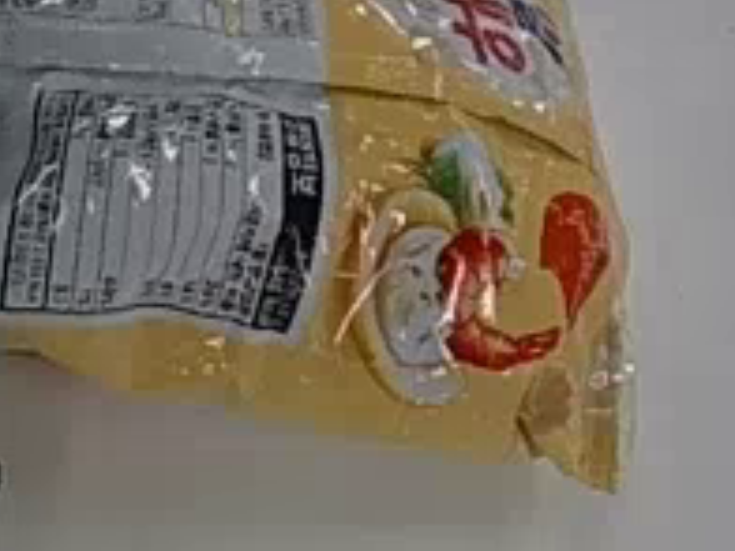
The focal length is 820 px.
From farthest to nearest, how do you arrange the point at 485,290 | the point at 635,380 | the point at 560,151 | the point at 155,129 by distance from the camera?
the point at 635,380, the point at 560,151, the point at 485,290, the point at 155,129

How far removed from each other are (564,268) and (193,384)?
9.9 cm

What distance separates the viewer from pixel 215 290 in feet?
0.574

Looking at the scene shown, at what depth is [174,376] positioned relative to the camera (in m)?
0.179

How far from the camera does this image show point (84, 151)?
0.559ft

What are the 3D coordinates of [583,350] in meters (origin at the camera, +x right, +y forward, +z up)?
(0.057, 0.225, -0.020)

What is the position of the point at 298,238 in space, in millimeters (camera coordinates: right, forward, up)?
(-16, 181, 8)

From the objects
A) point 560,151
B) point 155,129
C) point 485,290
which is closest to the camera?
point 155,129

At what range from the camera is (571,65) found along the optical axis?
25.9 centimetres

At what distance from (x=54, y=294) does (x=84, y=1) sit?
7.2 cm

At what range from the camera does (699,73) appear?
369 mm

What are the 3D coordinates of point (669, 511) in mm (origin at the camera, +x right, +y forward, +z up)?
(96, 275, -76)

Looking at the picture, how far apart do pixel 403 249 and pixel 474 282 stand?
0.065 ft

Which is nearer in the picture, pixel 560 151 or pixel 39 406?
pixel 39 406

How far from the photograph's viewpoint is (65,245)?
0.164 meters

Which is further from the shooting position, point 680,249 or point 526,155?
point 680,249

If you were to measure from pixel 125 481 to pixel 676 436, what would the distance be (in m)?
0.184

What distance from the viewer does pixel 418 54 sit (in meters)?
0.211

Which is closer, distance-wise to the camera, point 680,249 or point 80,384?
point 80,384

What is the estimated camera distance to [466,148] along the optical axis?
207 mm

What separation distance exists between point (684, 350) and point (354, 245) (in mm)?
168

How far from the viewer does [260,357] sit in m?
0.183

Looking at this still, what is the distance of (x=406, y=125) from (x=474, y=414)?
7.2cm
